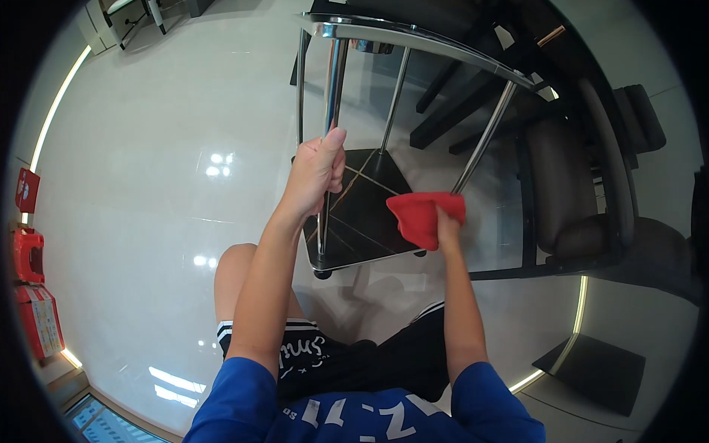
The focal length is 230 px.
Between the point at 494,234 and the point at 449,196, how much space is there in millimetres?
694

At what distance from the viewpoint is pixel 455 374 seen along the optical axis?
1.044ft

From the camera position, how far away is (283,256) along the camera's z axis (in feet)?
0.947

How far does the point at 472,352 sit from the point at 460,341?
33mm

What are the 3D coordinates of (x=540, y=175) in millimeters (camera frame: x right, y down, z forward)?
(518, -131, 474)

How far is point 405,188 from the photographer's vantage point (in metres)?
0.663

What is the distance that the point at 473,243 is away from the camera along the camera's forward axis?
88.9cm

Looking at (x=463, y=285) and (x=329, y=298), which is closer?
(x=463, y=285)

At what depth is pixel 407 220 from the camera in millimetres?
514

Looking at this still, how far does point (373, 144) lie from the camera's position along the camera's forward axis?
0.840m

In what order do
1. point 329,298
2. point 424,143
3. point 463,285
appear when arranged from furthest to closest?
1. point 424,143
2. point 329,298
3. point 463,285

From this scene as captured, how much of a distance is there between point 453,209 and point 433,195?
5.5 centimetres

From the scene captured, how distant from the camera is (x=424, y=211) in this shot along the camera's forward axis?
1.561ft

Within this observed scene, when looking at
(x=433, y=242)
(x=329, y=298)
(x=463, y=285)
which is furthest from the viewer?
(x=329, y=298)

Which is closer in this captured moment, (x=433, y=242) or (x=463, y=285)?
(x=463, y=285)

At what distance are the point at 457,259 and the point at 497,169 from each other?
2.770ft

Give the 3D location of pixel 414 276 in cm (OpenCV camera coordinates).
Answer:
(21.6, 19.9, 79.6)

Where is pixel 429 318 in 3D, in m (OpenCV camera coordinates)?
(0.227, 0.294, 0.629)

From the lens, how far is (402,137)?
88.3cm

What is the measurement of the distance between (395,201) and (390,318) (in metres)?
0.459

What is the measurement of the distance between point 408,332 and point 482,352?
25.0 centimetres

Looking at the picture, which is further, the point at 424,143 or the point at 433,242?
the point at 424,143

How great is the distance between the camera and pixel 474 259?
884mm
